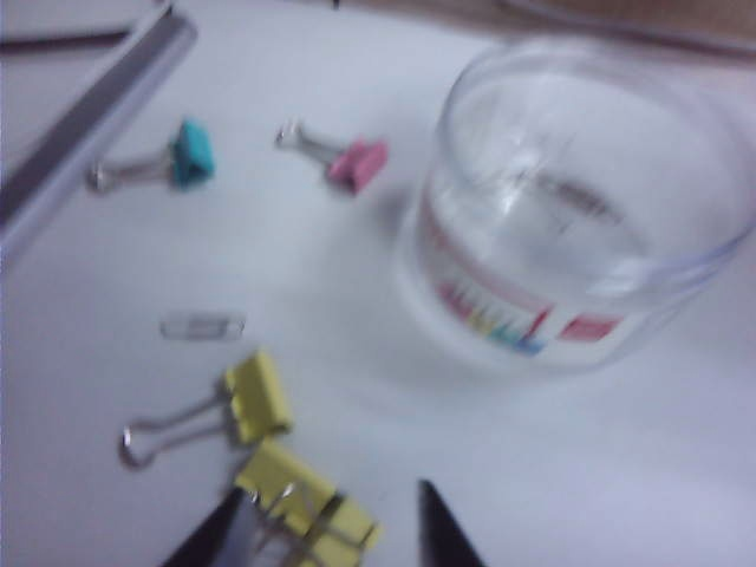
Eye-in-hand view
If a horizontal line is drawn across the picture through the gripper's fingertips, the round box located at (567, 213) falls above it.
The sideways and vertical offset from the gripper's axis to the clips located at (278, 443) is 2.6 cm to the left and 4.6 cm down.
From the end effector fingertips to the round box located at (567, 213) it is 17.5 cm.
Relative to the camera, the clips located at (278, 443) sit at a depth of 16.9 cm.
